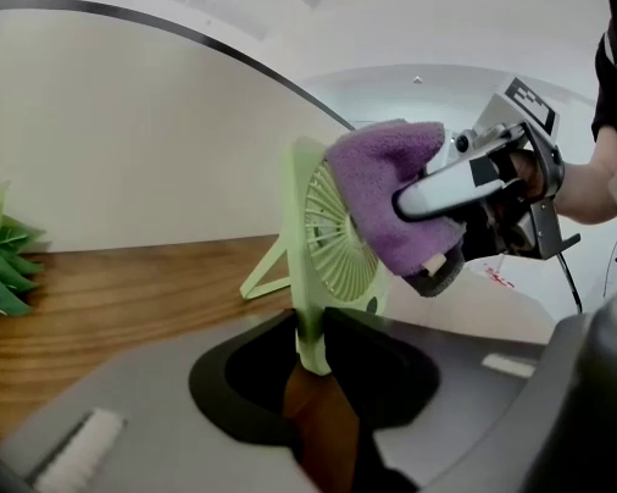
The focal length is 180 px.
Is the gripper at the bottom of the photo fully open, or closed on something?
It is closed on the edge of a light green object.

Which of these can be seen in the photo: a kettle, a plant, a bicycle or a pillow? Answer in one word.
Plant

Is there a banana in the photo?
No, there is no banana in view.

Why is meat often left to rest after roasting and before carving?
Resting helps the meat hold on to its juices when it is cut.

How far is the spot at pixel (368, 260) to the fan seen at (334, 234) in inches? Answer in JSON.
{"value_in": 1.8}

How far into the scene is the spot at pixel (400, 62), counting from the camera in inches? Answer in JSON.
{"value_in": 50.6}

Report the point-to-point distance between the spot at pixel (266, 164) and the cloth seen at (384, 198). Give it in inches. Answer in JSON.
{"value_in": 8.5}

